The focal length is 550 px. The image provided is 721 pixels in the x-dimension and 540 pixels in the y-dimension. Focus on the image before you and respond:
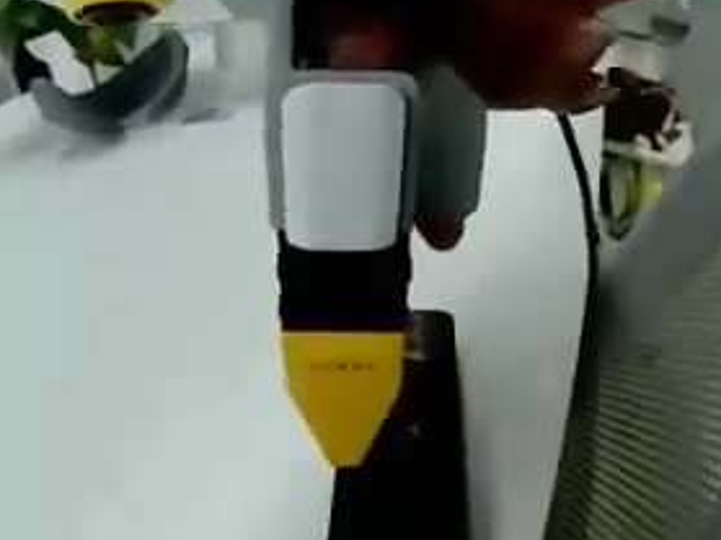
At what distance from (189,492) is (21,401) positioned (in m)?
0.10

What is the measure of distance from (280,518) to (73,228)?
11.04 inches

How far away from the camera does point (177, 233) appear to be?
0.32 meters

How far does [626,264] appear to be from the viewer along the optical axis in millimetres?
224

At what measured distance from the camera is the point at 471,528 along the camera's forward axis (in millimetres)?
144

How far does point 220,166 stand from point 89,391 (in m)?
0.24

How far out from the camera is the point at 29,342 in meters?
0.24

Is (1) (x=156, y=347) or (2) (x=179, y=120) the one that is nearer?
(1) (x=156, y=347)

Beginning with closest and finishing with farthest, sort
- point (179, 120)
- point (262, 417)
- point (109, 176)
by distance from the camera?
point (262, 417)
point (109, 176)
point (179, 120)

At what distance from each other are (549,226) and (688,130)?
3.242 feet

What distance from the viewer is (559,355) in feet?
0.68

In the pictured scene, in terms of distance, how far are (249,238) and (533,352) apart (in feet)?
0.55

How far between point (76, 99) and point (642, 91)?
117.7cm

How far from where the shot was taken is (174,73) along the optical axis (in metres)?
0.54

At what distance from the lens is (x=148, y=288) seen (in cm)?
26.9

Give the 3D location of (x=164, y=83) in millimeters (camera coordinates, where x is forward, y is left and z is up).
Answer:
(535, 207, 205)

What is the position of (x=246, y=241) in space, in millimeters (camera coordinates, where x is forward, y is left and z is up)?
(301, 63, 17)

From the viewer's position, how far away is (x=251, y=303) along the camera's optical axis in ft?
0.82

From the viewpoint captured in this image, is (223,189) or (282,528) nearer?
(282,528)

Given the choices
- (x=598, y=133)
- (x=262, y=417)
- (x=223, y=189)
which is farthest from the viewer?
(x=598, y=133)

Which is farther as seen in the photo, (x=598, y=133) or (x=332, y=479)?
(x=598, y=133)

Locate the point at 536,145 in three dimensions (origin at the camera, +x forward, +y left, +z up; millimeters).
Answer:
(421, -139, 104)

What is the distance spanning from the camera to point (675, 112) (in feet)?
3.72
